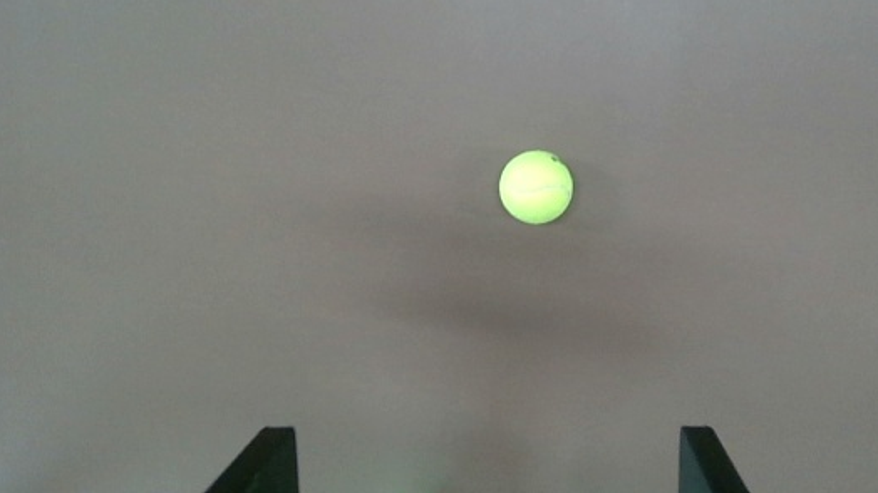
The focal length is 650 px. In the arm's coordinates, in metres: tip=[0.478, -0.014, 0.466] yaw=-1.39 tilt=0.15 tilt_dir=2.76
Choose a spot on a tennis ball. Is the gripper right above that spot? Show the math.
Tennis ball: pixel (535, 180)
Going straight down, the gripper lands at: (558, 157)
Gap right in the image ≈ -0.019 m
Gap up in the image ≈ -0.016 m
Image right, in the arm's axes = (cos(yaw), sin(yaw)) = (cos(-1.39), sin(-1.39)) = (0.180, -0.984)
Image up, in the arm's axes = (-sin(yaw), cos(yaw)) = (0.984, 0.180)
Move = gap right × image right + gap up × image up = -0.019 × (0.180, -0.984) + (-0.016) × (0.984, 0.180) = (-0.019, 0.016) m
Goal = tip + move = (0.478, -0.014) + (-0.019, 0.016) = (0.459, 0.002) m
Distance to move = √((-0.019)² + 0.016²) = 0.025 m
Lined up (within 0.02 m)? 0.025 ≥ 0.02, so no
